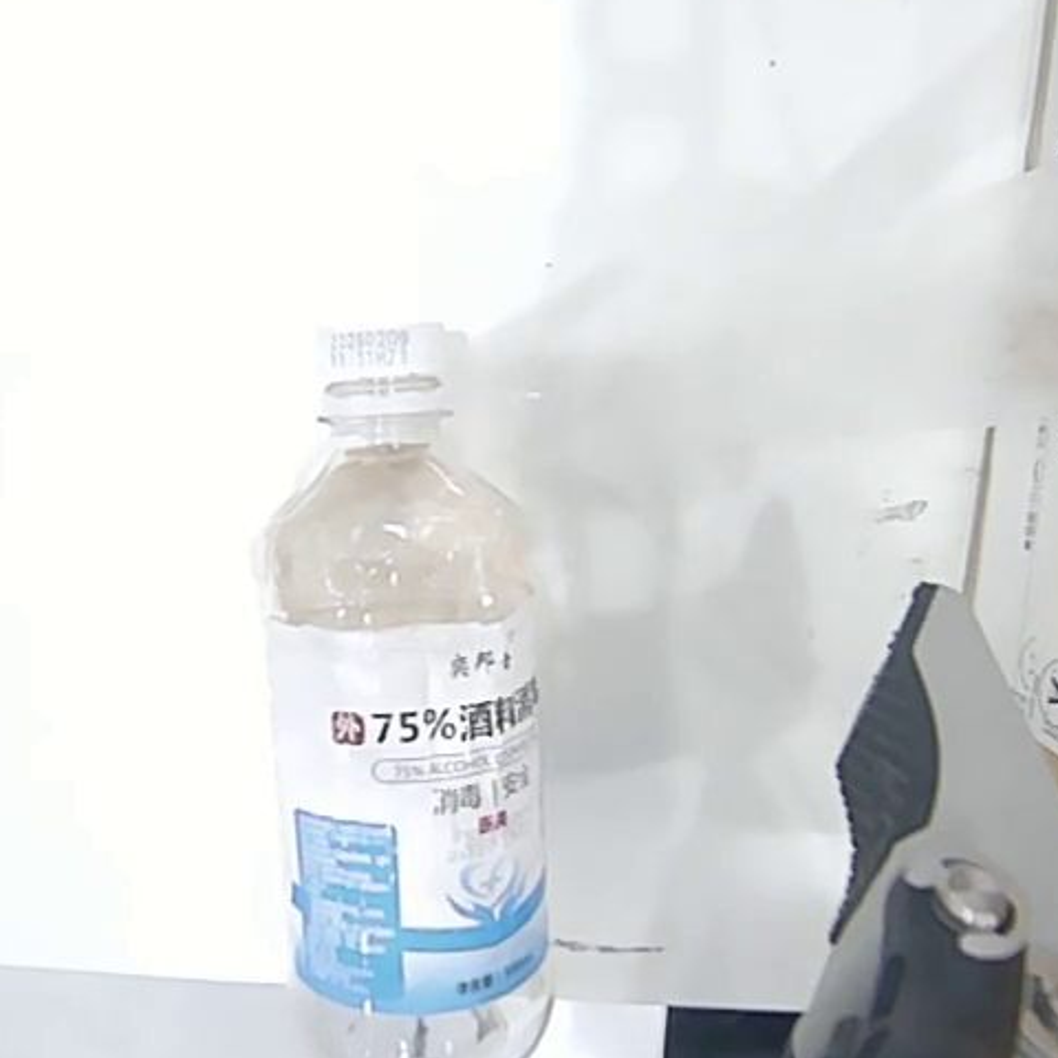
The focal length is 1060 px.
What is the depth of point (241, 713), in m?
0.30
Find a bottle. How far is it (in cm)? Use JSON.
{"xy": [393, 569], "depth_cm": 21.5}
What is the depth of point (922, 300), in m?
0.26
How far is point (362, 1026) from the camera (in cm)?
23.4
